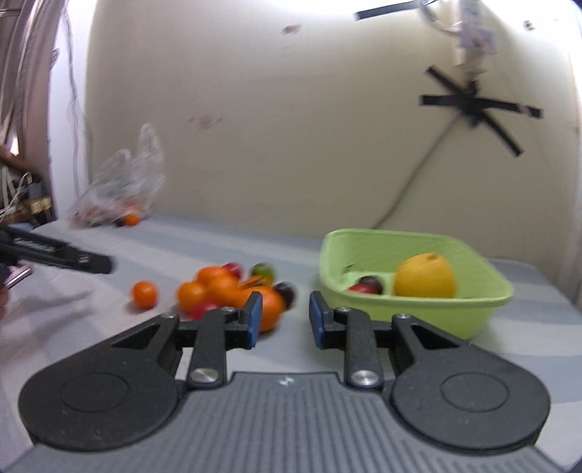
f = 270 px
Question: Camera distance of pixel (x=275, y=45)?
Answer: 41.3 cm from the camera.

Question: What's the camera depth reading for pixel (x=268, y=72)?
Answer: Its depth is about 43.6 cm.

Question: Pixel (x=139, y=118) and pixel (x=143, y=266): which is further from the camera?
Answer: Pixel (x=139, y=118).

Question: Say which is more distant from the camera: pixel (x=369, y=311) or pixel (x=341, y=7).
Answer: That's pixel (x=341, y=7).

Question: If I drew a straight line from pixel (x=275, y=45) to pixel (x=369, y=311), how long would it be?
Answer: Somewhere around 46.9 cm.

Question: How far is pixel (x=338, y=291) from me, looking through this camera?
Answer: The camera is 18.7 cm from pixel (x=338, y=291).

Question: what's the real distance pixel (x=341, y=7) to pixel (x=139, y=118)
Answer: Looks like 54.4 cm.

